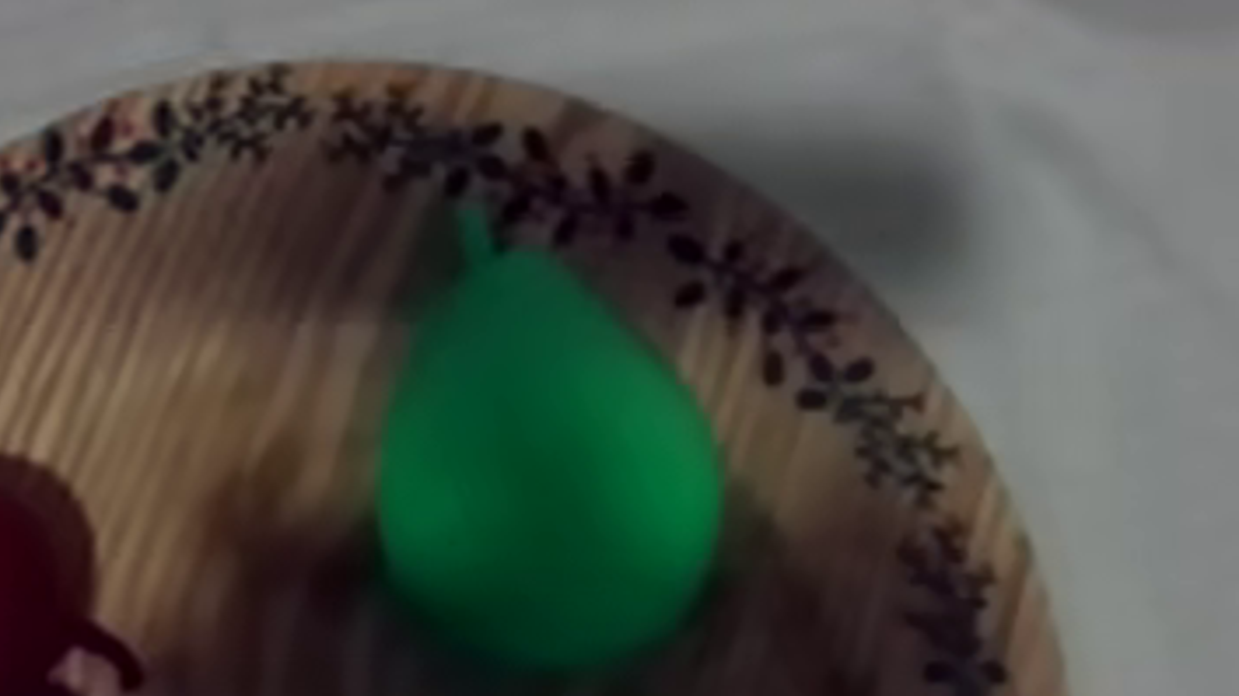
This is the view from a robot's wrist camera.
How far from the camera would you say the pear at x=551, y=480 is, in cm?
Estimated at 22.3 centimetres.
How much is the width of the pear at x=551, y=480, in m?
About 0.061 metres, judging by the image.
